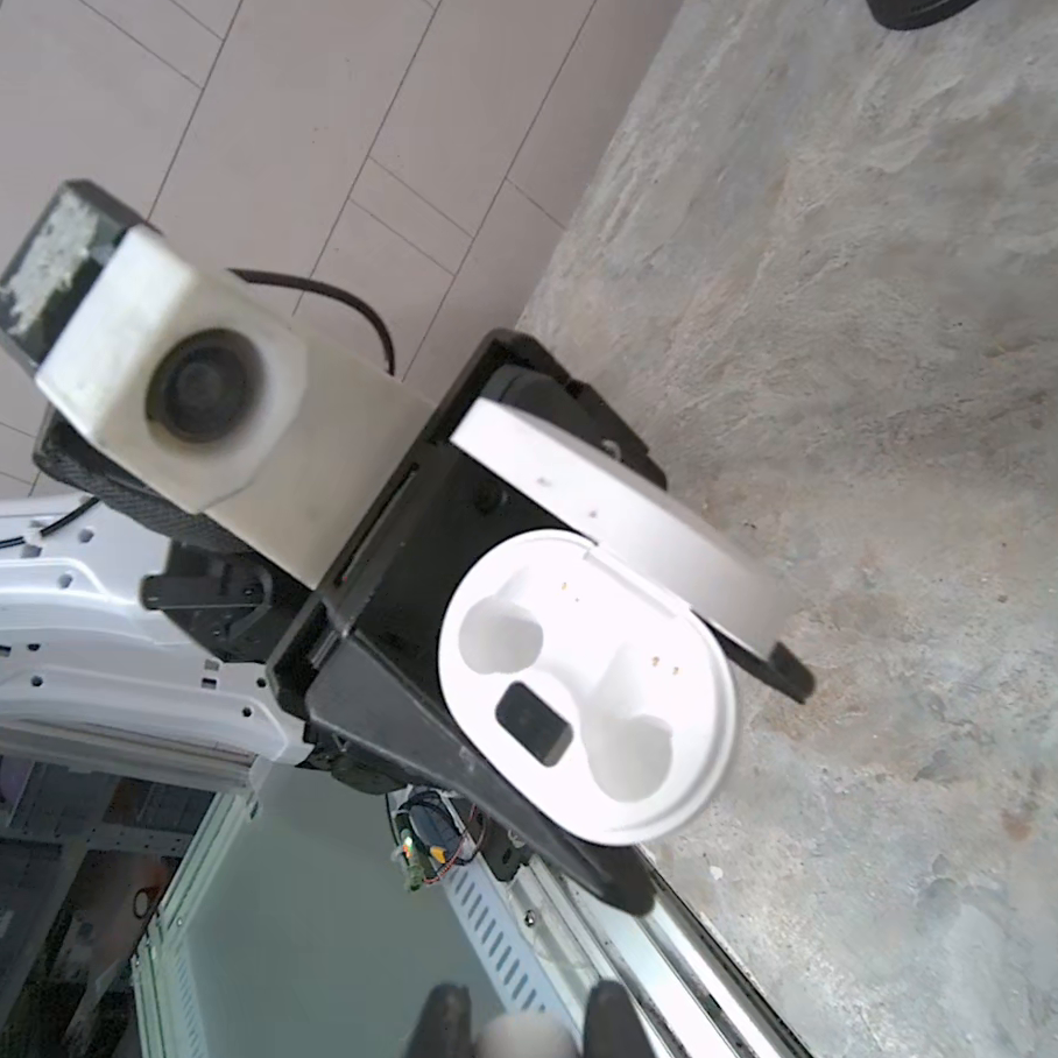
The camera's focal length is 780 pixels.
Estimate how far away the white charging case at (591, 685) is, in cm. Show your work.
Actual size ≈ 5.8 cm
Edges: (473, 567), (705, 799)
Size in pixels = √((705 − 473)² + (799 − 567)²) = 328 px
Depth = focal length × actual size / size in pixels = 780 × 5.8 / 328 = 13.8 cm
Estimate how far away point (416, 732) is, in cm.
15.3
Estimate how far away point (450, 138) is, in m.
0.713
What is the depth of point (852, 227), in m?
0.486
